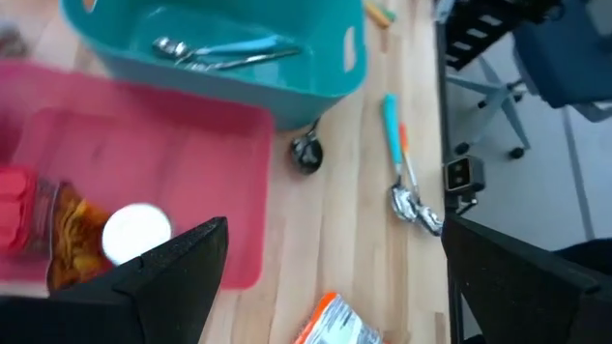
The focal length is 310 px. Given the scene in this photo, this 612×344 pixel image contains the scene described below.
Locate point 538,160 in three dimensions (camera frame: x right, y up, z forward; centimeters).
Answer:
(132.3, 6.3, 176.0)

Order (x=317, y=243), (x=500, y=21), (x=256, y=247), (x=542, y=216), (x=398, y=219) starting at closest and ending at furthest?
(x=256, y=247)
(x=317, y=243)
(x=398, y=219)
(x=500, y=21)
(x=542, y=216)

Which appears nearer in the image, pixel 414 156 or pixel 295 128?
pixel 295 128

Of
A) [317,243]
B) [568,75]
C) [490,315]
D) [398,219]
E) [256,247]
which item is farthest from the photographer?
[568,75]

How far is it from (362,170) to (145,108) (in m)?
0.272

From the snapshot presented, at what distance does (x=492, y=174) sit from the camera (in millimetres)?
1625

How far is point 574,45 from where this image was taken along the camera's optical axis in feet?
4.351

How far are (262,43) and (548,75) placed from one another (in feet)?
4.351

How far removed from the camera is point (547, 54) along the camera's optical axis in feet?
4.085

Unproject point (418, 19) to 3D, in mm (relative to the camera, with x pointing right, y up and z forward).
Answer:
(203, 275, 563)

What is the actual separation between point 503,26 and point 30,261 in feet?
2.918

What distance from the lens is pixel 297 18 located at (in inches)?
16.80

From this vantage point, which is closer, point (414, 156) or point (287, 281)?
point (287, 281)

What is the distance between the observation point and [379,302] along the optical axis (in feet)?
1.233

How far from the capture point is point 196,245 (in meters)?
0.082

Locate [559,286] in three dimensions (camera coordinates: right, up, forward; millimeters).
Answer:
(51, -23, 62)

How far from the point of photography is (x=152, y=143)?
352 millimetres

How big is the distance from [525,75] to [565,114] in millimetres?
962

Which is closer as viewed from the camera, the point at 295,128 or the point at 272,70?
the point at 295,128

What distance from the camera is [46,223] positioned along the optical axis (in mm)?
258

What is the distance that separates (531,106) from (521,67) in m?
0.718

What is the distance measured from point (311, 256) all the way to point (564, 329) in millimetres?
318

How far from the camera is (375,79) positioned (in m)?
0.486
